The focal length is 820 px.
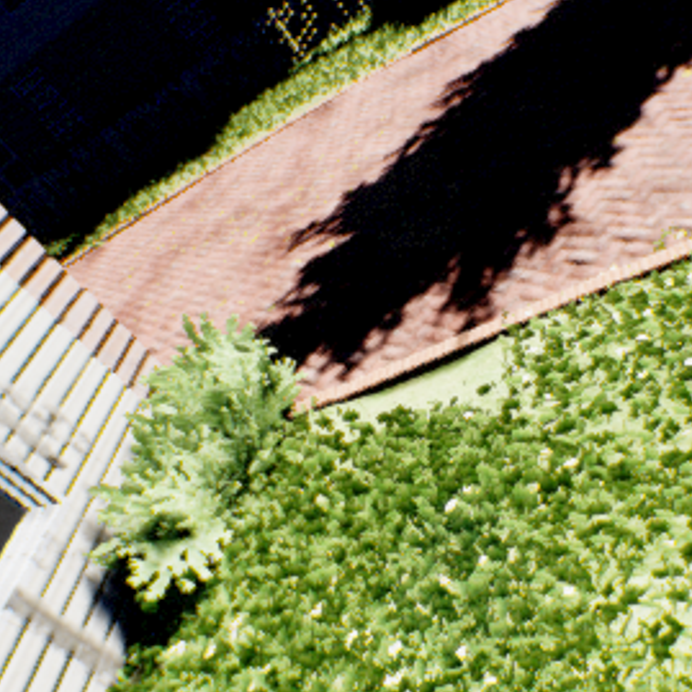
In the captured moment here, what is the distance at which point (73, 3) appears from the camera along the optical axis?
74.6ft

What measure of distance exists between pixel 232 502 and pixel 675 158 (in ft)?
15.6

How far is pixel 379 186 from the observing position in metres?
10.4

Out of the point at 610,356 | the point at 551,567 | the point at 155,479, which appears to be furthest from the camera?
the point at 155,479

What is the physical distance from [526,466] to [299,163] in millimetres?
9620

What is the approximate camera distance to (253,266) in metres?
10.8

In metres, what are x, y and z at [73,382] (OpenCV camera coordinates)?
(-1.85, 0.26, 5.94)

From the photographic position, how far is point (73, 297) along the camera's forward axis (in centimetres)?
716

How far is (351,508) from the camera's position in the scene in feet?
15.5

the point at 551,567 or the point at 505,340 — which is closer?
the point at 551,567

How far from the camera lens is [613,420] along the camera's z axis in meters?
4.84

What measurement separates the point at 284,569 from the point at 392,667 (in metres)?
0.96

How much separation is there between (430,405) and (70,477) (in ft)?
8.27

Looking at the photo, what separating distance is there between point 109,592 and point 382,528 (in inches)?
76.1

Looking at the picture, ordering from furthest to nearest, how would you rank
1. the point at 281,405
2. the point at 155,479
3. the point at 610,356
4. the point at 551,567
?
the point at 281,405, the point at 155,479, the point at 610,356, the point at 551,567

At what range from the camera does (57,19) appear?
23.0 metres

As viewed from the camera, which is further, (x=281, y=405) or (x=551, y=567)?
(x=281, y=405)

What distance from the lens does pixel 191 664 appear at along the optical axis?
4723 mm

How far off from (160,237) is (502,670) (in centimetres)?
1248

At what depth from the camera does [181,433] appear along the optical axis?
575 centimetres

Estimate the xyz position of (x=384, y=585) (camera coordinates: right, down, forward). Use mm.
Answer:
(219, 1236, 4207)

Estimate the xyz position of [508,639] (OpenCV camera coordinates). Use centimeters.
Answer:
(77, 136, 372)

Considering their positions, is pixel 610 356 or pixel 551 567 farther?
pixel 610 356
